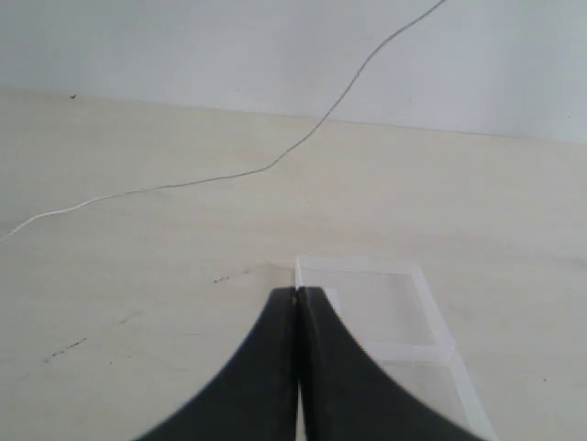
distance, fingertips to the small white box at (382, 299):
10.9 inches
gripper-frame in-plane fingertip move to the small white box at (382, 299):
2.9 inches to the right / 5.5 inches down
